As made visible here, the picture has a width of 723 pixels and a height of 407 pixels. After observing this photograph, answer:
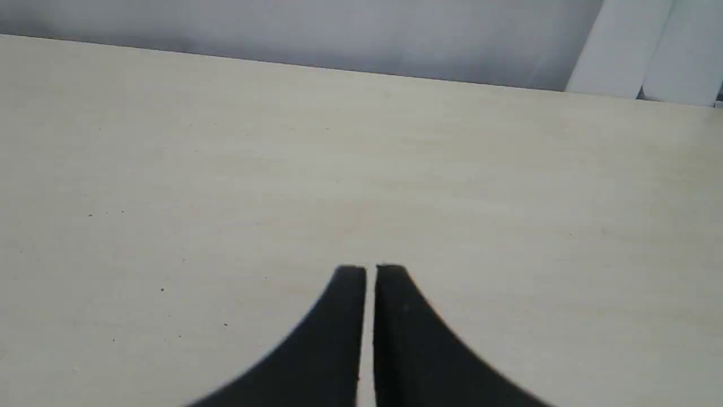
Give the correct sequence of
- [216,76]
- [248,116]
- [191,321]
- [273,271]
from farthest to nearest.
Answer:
1. [216,76]
2. [248,116]
3. [273,271]
4. [191,321]

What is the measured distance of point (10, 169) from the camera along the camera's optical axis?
0.423 meters

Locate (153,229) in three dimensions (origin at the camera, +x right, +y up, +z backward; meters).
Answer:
(-0.156, -0.029, -0.381)

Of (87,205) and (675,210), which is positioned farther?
(675,210)

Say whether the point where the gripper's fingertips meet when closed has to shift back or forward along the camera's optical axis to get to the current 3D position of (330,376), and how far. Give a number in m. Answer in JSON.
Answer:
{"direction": "back", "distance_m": 0.051}

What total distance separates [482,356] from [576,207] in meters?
0.212

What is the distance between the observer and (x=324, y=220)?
16.23 inches

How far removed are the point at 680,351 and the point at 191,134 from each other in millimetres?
445

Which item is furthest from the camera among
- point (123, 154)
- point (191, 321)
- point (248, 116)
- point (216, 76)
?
point (216, 76)

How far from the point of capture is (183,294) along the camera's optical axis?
33.3 centimetres

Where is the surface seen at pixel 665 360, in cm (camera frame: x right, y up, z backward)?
(19.8, -11.0, -33.1)

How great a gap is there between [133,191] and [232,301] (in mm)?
151

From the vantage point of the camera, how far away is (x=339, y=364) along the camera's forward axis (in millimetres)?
73

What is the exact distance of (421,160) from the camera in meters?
0.506

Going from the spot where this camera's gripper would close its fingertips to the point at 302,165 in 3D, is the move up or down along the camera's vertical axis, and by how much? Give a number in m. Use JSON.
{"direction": "up", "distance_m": 0.051}

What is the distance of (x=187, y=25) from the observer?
682 millimetres

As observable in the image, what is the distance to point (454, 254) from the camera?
396 mm

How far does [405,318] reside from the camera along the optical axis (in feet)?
0.293

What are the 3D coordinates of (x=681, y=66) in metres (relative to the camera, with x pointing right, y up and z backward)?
(0.423, 0.165, -0.672)

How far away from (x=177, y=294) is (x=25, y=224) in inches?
5.40

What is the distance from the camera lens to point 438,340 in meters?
0.082

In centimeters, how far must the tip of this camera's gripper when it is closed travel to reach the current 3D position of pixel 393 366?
4.2

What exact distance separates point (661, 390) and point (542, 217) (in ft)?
0.559

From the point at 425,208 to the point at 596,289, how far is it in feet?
0.480

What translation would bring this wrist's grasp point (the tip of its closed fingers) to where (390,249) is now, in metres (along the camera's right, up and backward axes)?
(0.020, -0.018, -0.272)

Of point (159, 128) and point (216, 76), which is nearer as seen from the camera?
point (159, 128)

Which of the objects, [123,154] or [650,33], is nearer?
[123,154]
